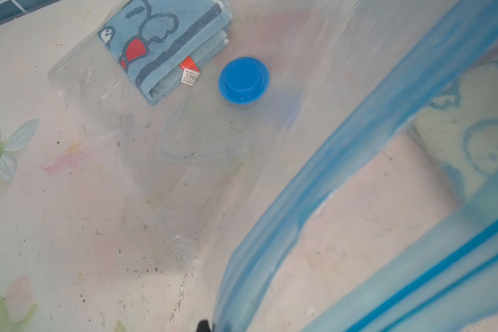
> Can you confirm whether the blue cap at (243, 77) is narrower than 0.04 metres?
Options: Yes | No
No
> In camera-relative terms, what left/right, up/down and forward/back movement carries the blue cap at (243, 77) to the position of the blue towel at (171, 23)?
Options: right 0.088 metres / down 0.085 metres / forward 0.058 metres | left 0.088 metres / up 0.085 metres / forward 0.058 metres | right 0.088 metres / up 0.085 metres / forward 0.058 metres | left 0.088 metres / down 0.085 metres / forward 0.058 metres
left 0.088 metres / up 0.085 metres / forward 0.058 metres
